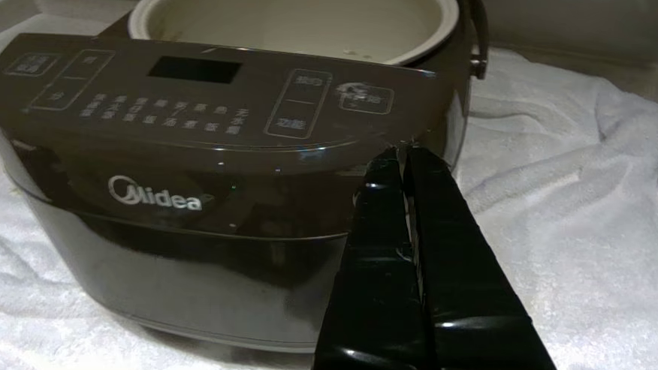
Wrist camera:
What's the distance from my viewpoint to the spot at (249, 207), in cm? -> 20.8 cm
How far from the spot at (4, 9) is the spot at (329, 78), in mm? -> 777 mm
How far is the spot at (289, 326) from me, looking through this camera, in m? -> 0.267 m
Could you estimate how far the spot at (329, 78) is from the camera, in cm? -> 22.4 cm
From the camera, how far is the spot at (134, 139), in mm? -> 208 mm
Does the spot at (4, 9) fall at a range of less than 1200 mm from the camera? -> yes
